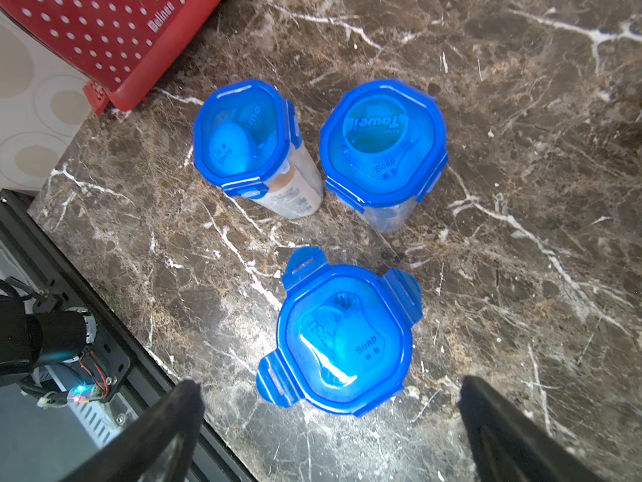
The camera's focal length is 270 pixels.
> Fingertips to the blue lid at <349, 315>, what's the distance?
My estimate: 8.0 centimetres.
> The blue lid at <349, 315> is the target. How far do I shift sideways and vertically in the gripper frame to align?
Go 1.1 centimetres right and 3.1 centimetres down.
